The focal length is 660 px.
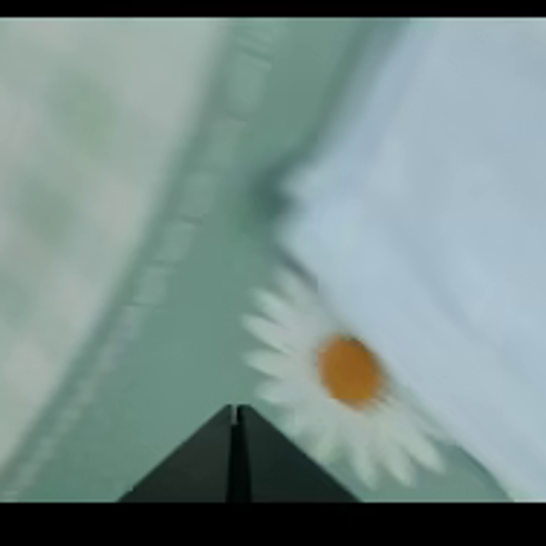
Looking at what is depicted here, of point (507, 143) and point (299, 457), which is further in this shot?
point (507, 143)

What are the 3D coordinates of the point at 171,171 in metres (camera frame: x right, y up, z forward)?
(-0.061, 0.061, 0.395)

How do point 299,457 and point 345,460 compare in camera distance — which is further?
point 345,460

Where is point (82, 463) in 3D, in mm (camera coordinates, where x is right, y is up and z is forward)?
(-141, -141, 478)

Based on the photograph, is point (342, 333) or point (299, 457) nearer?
point (299, 457)

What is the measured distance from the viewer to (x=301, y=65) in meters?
0.35

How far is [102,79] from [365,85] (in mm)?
153

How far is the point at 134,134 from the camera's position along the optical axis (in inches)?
15.51

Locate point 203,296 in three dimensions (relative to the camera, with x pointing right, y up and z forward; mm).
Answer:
(-43, -15, 413)

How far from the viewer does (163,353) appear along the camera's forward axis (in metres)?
0.43

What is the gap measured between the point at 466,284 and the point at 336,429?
120mm

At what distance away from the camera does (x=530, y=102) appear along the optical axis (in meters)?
0.33

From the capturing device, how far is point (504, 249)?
1.148ft

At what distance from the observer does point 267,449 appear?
0.517 feet

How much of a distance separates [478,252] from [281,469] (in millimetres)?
239

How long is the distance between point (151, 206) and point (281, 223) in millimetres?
83

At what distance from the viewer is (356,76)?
0.35 m

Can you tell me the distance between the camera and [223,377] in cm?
42.3

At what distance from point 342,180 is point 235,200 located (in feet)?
0.21

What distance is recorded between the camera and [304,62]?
35.3 cm

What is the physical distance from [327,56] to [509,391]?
203 millimetres
